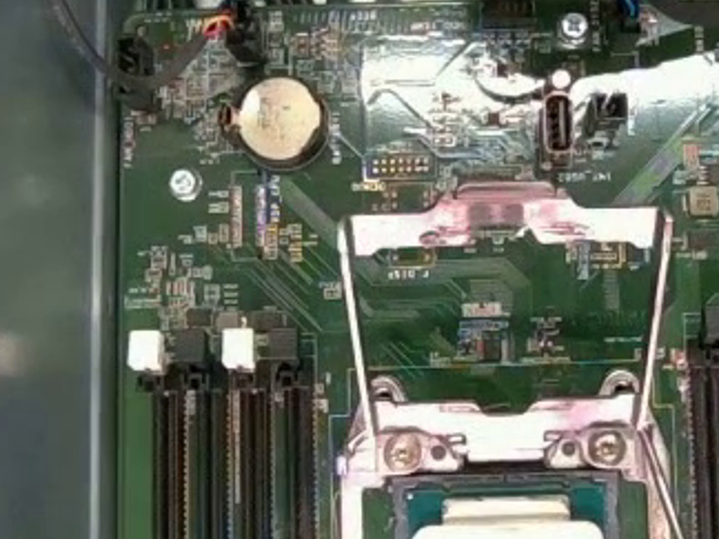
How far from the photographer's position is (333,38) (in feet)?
0.72

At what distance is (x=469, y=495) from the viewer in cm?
19.7

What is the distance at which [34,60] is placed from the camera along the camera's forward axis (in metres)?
0.19

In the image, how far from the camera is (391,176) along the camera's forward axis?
213 millimetres

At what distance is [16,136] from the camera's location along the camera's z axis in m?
0.18

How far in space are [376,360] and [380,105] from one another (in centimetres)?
6.2

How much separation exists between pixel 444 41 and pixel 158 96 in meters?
0.07

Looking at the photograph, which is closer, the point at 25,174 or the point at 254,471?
the point at 25,174

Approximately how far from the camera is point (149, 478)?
0.21 m

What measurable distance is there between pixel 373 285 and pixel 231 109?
53mm

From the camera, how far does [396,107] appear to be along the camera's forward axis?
0.21 metres

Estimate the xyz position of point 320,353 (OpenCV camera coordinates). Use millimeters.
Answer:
(-9, 20, 210)

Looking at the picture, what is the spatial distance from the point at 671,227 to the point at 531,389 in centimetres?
5.0

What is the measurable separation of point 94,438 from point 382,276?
75 mm

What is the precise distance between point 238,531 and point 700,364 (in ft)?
0.37

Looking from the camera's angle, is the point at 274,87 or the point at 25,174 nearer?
the point at 25,174

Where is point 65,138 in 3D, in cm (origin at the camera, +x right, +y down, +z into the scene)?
(-6.4, -2.9, 20.1)

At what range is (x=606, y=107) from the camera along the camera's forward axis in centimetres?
20.1

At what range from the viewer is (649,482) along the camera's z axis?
19.5 centimetres

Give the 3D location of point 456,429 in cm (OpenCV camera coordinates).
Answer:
(2.2, 3.6, 20.0)
